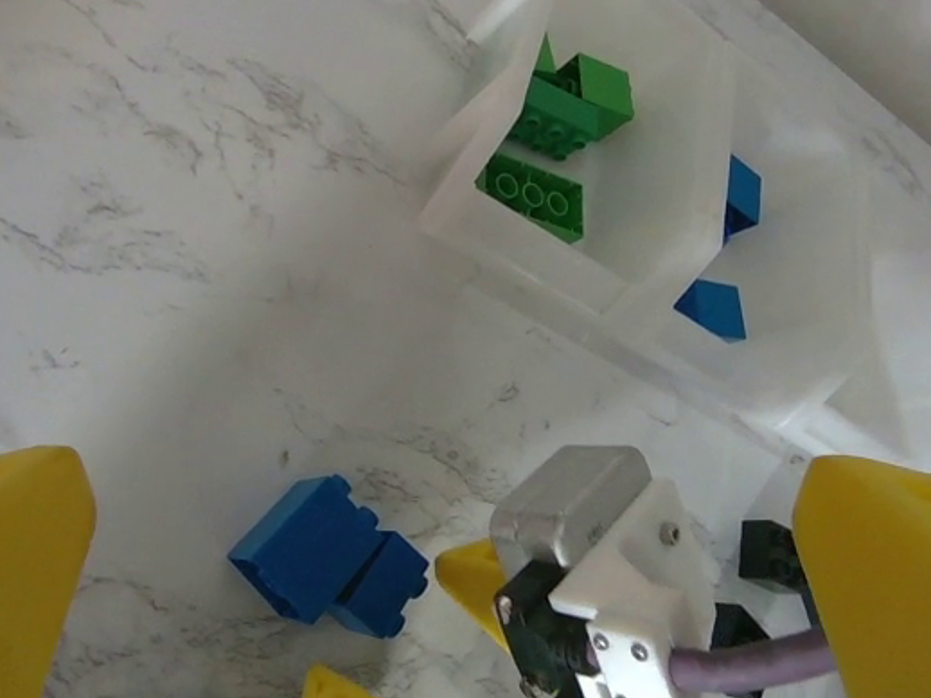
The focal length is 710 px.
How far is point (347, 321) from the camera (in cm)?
31.1
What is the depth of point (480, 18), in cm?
39.8
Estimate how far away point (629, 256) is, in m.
0.357
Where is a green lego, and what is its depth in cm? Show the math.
Pixel: (588, 78)
Edges: (577, 56), (626, 121)
Size in pixels = sqrt((626 - 577)**2 + (121 - 56)**2) = 81 px
Physical size ~ 4.6 cm
Distance from the camera = focal length * physical size / size in pixels = 710 * 4.6 / 81 = 40.3 cm
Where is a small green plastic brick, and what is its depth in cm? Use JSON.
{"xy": [540, 195], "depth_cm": 36.3}
